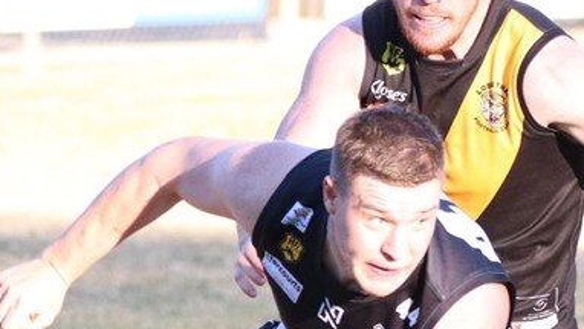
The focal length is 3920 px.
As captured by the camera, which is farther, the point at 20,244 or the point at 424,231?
the point at 20,244

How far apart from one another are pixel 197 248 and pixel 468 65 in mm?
11820

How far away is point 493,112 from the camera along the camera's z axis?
32.6ft

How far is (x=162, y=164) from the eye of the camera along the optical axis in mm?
9426

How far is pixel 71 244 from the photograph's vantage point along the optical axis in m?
9.49

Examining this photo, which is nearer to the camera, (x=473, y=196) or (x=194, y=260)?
(x=473, y=196)

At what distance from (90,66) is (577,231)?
983 inches

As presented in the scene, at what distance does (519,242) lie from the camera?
1026 cm

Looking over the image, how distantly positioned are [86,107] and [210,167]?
77.8 feet

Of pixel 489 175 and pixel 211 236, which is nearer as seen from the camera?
pixel 489 175

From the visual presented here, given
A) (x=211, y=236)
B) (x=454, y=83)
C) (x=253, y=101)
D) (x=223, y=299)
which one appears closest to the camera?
(x=454, y=83)

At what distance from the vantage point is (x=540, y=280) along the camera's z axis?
10.4m

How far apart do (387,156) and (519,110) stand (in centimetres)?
190

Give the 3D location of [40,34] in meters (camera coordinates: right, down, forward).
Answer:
(-2.22, -1.15, 34.65)

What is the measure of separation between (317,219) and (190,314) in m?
9.48

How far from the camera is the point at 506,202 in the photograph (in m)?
10.2

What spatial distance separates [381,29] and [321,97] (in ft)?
0.78

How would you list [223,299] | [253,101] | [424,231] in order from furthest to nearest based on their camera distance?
[253,101] → [223,299] → [424,231]

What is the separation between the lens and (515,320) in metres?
10.3

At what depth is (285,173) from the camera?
9009 millimetres

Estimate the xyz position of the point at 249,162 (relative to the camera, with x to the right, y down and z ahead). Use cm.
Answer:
(-10, 0, 914)

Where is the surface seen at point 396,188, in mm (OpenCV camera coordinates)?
(213, 50, 7975)

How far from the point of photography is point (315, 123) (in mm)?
10164
